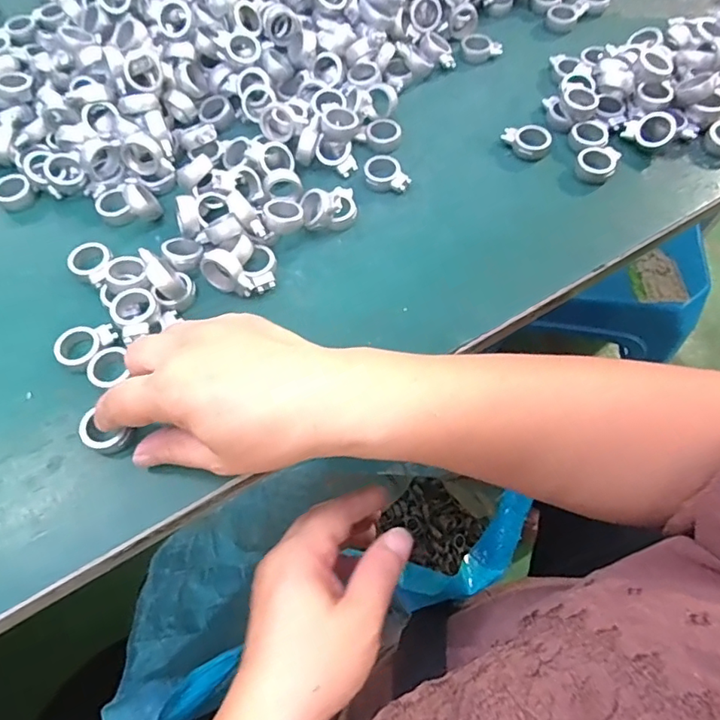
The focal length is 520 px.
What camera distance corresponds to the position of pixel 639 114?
0.38 metres

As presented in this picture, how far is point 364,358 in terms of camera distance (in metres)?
0.24

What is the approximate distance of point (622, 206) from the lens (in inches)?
14.10

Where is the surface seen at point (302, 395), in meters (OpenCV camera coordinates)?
(-0.025, 0.015, 0.227)

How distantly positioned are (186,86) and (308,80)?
0.09m

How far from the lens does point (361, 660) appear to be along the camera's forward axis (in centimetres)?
23.6

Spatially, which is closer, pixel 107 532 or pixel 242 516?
pixel 107 532

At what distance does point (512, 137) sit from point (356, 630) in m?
0.34

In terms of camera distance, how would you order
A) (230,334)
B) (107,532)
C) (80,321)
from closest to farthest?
(230,334), (107,532), (80,321)

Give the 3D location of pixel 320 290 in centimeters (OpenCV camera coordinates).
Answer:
(-2.5, -4.4, 32.5)

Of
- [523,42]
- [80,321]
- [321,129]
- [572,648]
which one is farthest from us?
[523,42]

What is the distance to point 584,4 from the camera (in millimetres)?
445

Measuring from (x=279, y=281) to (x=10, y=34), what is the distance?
0.36m

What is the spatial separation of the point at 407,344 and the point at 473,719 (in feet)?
0.60

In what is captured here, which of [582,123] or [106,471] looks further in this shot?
[582,123]

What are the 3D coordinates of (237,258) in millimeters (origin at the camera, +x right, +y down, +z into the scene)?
(-74, -61, 314)

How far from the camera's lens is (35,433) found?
11.26 inches

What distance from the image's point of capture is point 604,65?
0.39 metres

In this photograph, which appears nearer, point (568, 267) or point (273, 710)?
point (273, 710)

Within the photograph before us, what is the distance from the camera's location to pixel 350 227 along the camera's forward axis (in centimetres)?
34.8

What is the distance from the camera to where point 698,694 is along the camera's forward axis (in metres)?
0.17

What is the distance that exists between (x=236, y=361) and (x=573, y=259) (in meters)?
0.23

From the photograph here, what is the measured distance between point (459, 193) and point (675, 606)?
272 mm
